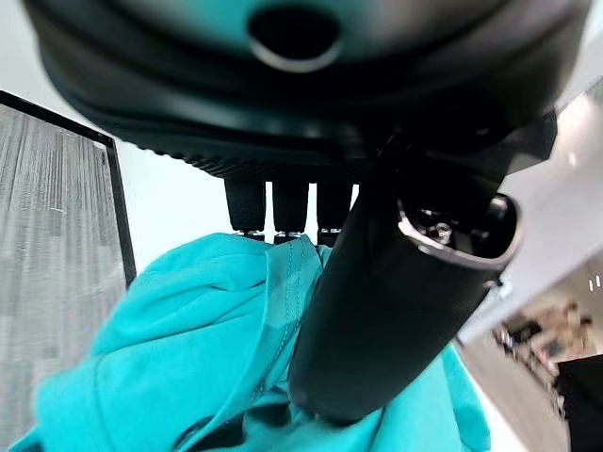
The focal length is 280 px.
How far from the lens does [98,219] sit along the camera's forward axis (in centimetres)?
80.4

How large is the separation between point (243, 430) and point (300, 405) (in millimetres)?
19

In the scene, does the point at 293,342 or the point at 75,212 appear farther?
the point at 75,212

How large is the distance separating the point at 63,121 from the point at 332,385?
1.338 metres

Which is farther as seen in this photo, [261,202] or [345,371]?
[261,202]

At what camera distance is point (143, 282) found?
0.098 meters

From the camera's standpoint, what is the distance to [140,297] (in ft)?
0.314

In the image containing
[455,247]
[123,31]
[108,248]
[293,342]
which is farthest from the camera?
[108,248]

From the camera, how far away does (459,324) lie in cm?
6.0

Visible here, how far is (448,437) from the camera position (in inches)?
3.00

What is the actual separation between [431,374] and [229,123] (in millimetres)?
85

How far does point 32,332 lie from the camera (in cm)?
51.7

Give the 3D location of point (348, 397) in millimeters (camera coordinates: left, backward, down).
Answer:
(-8, -69, 38)

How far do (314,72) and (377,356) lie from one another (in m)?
0.058

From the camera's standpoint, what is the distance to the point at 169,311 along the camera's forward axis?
0.097 meters

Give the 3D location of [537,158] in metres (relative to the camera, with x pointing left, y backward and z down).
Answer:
(-0.064, -0.083, -0.023)

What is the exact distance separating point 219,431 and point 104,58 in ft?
0.301

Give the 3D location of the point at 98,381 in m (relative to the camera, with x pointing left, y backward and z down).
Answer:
(0.064, -0.085, 0.043)

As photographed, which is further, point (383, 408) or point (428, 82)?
point (383, 408)

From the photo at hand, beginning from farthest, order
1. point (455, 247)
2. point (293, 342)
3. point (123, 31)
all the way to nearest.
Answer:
point (293, 342) > point (455, 247) > point (123, 31)

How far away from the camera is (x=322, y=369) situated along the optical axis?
0.068m

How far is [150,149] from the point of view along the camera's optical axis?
66 millimetres

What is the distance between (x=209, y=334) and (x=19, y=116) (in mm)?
1246
